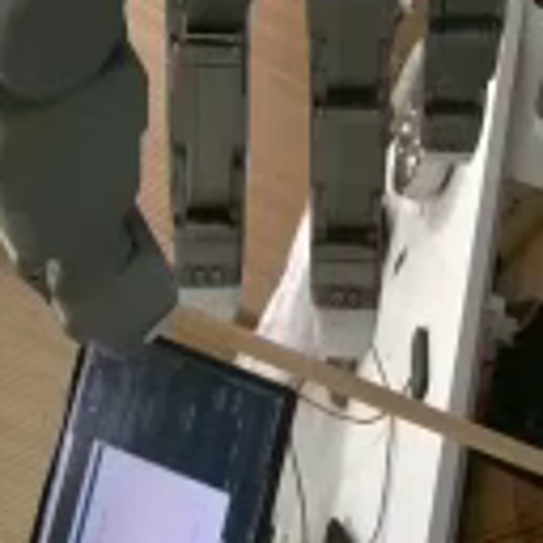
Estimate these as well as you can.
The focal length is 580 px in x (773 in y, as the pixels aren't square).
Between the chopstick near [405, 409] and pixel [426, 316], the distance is 0.5 m.
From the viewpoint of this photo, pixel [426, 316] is 0.7 m away.
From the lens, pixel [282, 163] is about 2.6 m away.
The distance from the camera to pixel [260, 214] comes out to 2.5 m.
